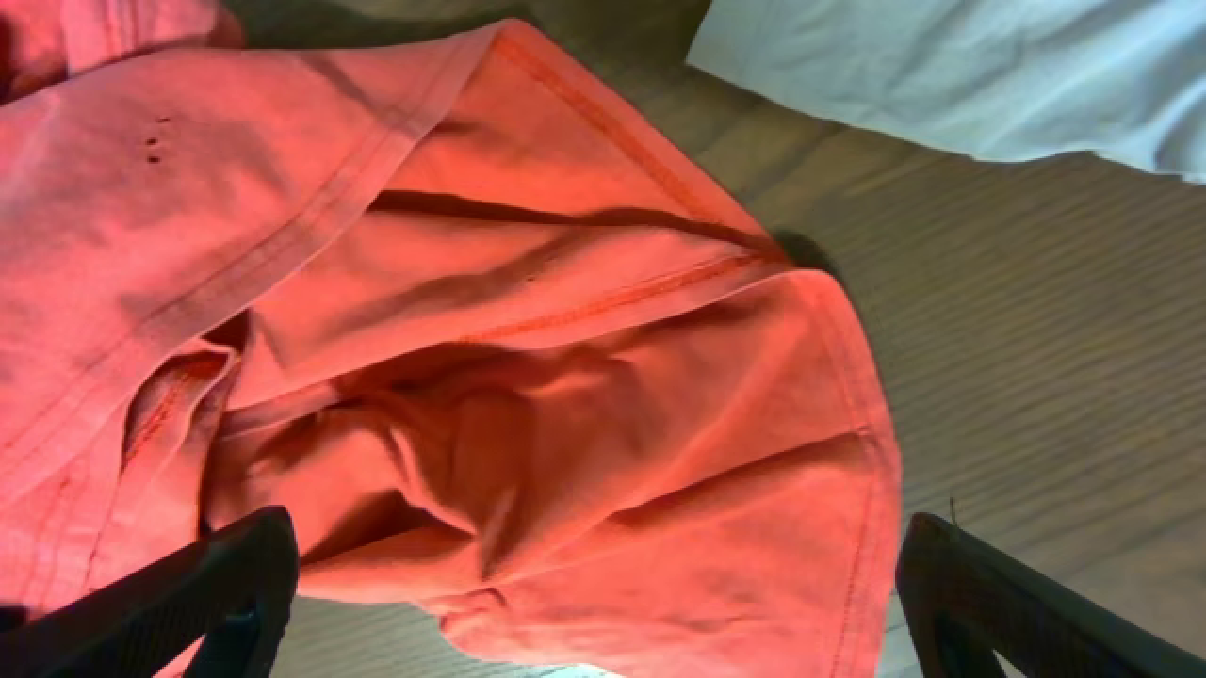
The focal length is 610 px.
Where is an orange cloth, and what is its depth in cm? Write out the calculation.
Pixel: (400, 307)
Opposite edges: (449, 38), (449, 637)
Size in pixels = 637 - 38 = 599 px
Actual size ~ 21.9 cm
Depth = focal length * actual size / size in pixels = 610 * 21.9 / 599 = 22.3 cm
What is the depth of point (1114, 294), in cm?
21.1
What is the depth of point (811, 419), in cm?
22.0
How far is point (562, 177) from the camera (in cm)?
22.0
